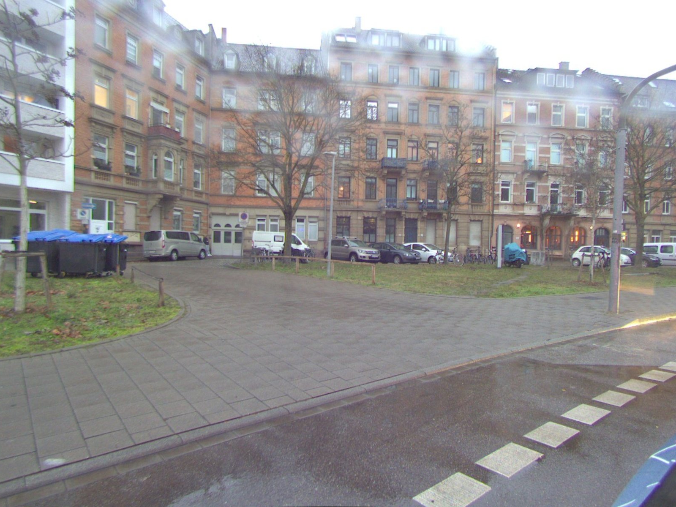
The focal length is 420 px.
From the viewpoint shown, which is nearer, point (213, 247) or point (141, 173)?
point (141, 173)

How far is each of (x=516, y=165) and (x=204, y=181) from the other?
29.1 m

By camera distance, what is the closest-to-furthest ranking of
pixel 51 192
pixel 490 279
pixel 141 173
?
pixel 490 279, pixel 51 192, pixel 141 173

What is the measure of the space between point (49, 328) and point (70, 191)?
21.8 metres

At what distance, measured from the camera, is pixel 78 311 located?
282 inches

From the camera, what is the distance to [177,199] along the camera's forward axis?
3103 centimetres

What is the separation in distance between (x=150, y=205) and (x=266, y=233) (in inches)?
343

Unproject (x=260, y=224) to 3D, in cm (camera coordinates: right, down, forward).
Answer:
(-702, -254, 3766)

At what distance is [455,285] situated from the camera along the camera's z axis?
46.5 feet

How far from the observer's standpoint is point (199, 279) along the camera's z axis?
14224 millimetres

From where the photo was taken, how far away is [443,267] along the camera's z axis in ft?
74.3

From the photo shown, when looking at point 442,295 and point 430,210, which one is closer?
point 442,295

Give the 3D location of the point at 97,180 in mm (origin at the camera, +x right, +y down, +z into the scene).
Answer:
(-15029, -4422, 25839)

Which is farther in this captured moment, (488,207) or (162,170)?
(488,207)

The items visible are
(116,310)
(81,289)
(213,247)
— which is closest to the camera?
(116,310)

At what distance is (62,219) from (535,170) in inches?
1525

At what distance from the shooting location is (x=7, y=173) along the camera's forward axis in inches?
829

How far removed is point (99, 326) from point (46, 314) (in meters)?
1.05

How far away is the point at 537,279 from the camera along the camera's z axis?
17813 millimetres

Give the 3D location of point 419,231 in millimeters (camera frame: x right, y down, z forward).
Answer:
(7614, -1943, 39268)

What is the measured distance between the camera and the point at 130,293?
1041 cm

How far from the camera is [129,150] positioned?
28403mm

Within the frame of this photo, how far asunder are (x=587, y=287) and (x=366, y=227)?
29441 millimetres
